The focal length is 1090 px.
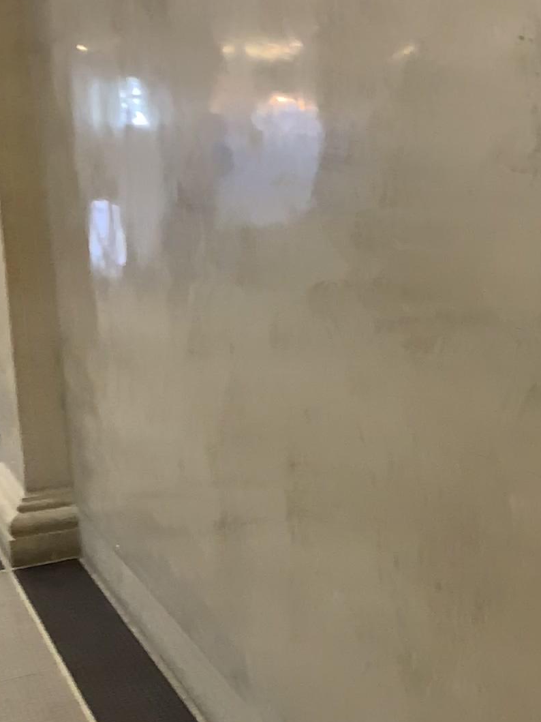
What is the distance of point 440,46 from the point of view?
158 cm

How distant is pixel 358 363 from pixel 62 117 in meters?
2.23

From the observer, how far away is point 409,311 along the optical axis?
5.69 ft

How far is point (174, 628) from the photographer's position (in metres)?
3.19

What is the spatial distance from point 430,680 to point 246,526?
785 millimetres

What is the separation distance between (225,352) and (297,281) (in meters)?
0.46

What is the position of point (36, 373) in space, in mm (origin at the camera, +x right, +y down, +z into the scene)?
(-907, 48, 4206)

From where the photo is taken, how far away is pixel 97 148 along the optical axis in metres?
3.28

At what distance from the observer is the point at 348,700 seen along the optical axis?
6.88 ft

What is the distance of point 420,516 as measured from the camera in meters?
1.77

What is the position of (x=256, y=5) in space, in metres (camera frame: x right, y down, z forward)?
(-0.03, -0.69, 2.14)

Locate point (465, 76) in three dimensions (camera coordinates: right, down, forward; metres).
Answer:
(0.27, -0.39, 1.53)

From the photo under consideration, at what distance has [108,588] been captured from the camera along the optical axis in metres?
3.95

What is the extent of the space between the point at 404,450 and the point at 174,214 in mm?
1171

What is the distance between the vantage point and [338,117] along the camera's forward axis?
1.88m

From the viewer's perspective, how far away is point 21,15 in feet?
13.2
